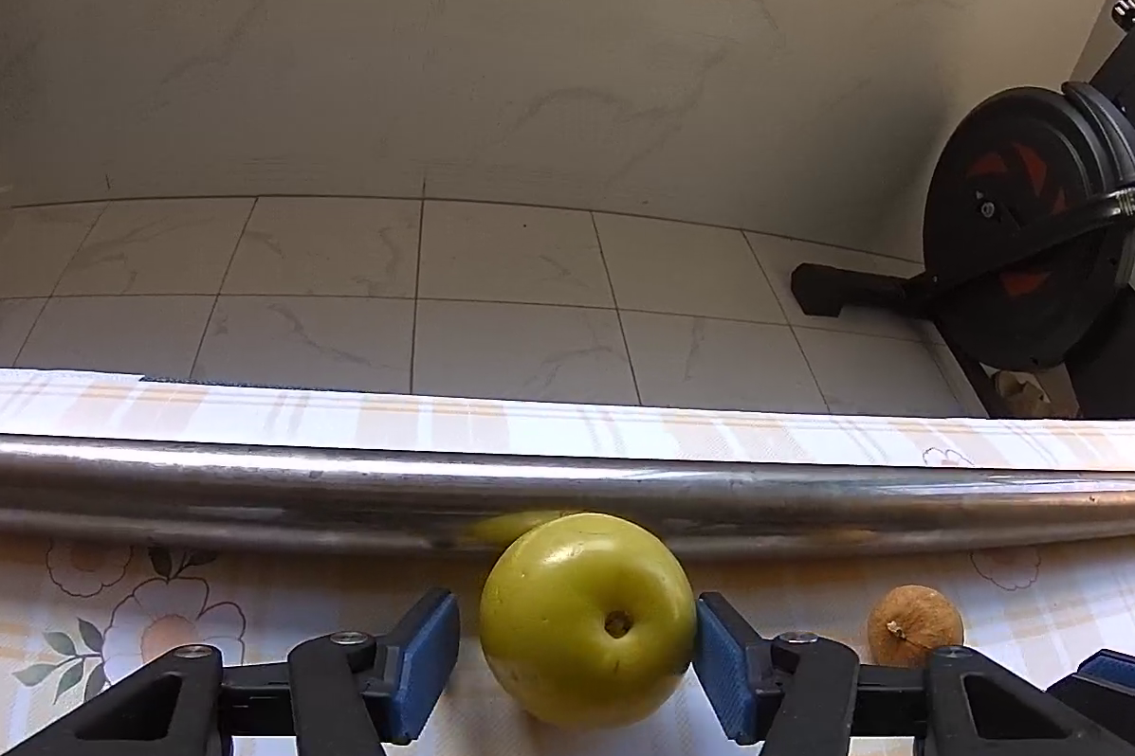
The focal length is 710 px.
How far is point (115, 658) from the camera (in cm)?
14.3
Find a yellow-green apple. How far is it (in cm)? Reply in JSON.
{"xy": [590, 619], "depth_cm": 12.9}
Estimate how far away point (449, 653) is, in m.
0.127
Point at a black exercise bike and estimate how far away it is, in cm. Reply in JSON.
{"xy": [1050, 254], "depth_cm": 85.1}
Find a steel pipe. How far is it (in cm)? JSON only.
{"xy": [206, 477], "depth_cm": 15.8}
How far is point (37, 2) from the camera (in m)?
0.720
